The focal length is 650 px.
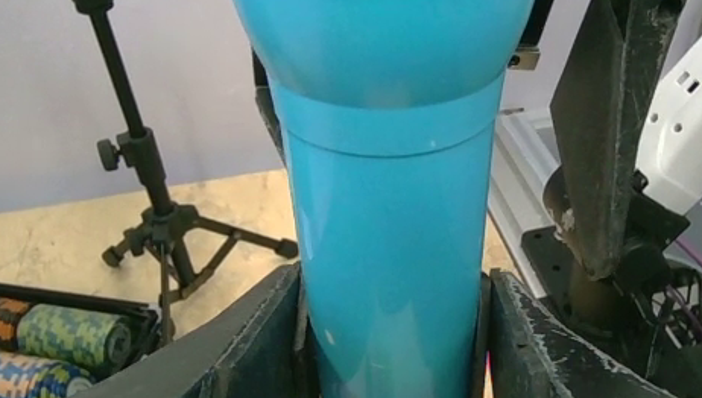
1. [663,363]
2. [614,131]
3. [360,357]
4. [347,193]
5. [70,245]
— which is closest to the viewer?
[347,193]

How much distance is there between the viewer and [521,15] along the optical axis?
8.3 centimetres

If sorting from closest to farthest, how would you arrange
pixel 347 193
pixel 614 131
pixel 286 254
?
1. pixel 347 193
2. pixel 614 131
3. pixel 286 254

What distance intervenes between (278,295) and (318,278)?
0.020 m

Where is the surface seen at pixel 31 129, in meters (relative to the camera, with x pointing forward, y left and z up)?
(0.658, 0.301, 0.067)

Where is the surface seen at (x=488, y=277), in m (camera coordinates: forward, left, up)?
(0.140, -0.030, -0.017)

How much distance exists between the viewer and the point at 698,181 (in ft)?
1.248

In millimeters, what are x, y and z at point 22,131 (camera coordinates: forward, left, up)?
(658, 309, 65)

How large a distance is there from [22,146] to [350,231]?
65.0 cm

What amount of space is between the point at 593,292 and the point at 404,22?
0.429 m

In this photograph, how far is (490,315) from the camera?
5.23 inches

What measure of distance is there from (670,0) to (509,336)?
123 millimetres

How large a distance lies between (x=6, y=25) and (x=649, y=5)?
1.871 feet

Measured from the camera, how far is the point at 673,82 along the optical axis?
1.259ft

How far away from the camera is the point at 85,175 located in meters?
0.696

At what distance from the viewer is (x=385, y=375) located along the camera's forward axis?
0.119 m

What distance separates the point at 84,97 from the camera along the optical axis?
2.116ft

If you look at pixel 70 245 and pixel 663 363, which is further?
pixel 70 245

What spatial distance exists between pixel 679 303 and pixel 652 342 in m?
0.052

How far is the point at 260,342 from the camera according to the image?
11.3 centimetres

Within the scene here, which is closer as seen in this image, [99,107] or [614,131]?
[614,131]

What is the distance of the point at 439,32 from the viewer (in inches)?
3.03
